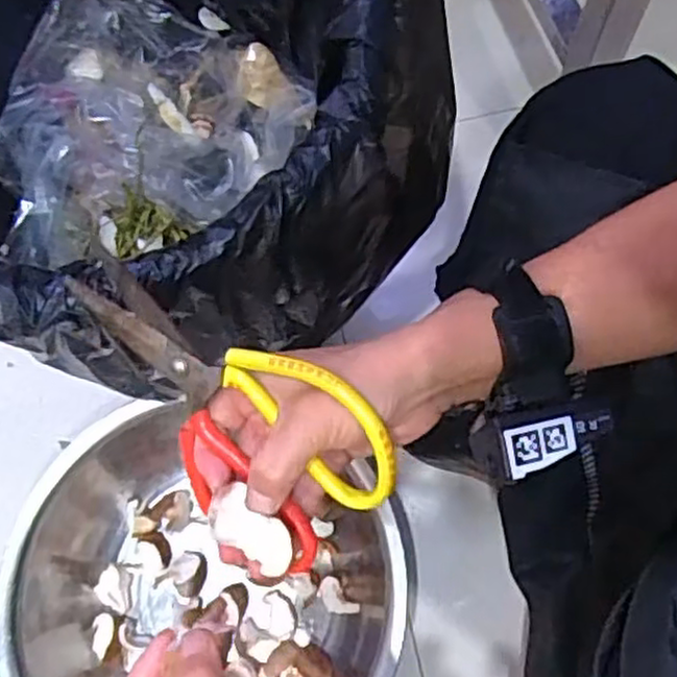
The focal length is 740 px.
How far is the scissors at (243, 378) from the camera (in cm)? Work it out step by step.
Opposite edges: (65, 275), (385, 502)
True span across the line of sight ≈ 19.7 cm
Span in pixels = √((385 - 65)² + (502 - 275)²) = 392 px
Depth = focal length × true span / span in pixels = 740 × 19.7 / 392 = 37.2 cm
